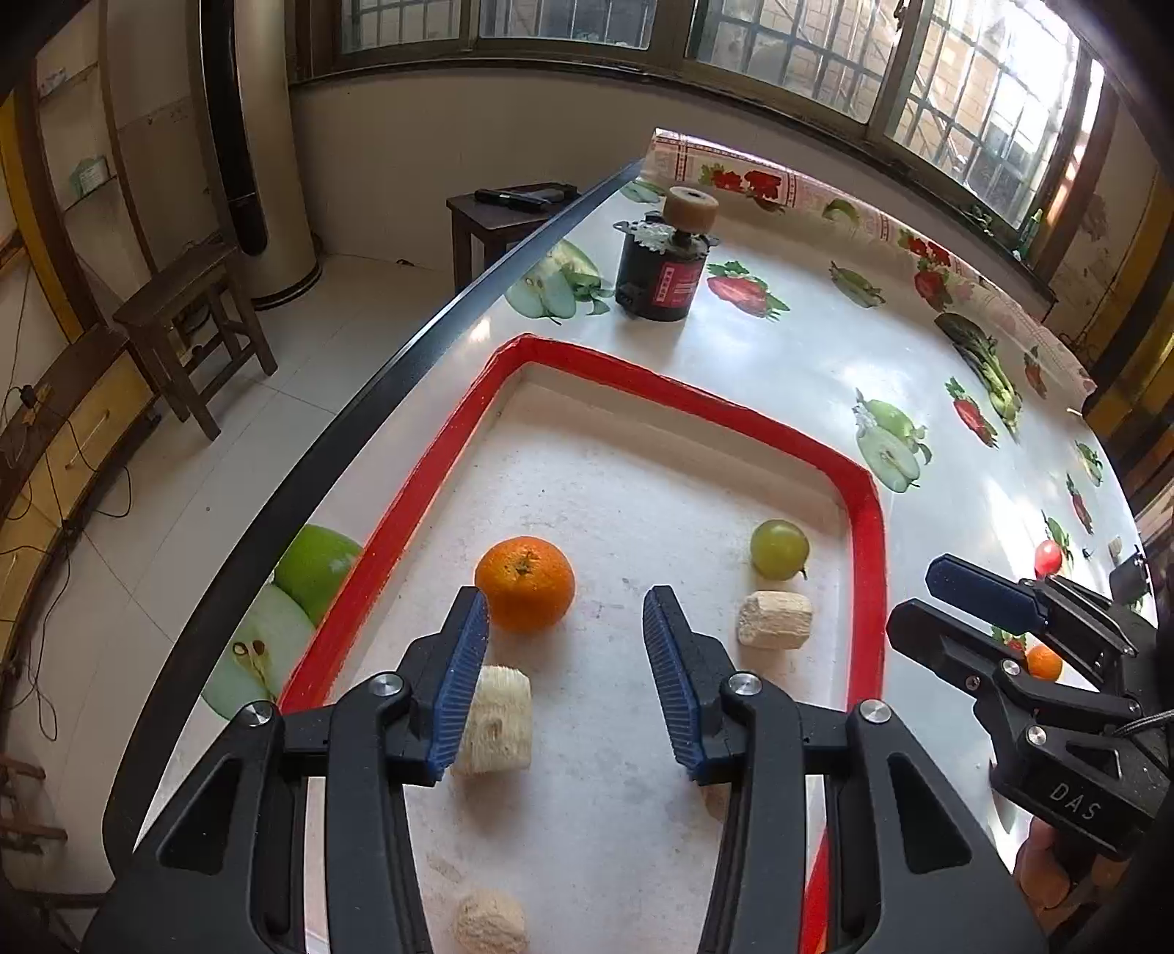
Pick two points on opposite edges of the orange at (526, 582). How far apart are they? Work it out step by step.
Physical span ≈ 3.4 cm
Endpoints: (507, 539), (546, 627)
Span in pixels = sqrt((546 - 507)^2 + (627 - 539)^2) = 96 px
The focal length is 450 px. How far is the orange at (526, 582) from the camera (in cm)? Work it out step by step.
Depth = focal length * physical span / span in pixels = 450 * 3.4 / 96 = 15.9 cm
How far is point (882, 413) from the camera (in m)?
0.28
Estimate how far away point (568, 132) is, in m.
1.06
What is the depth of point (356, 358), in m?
1.32
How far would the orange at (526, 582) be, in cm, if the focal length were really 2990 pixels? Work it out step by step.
Depth = focal length * physical span / span in pixels = 2990 * 3.4 / 96 = 105.9 cm
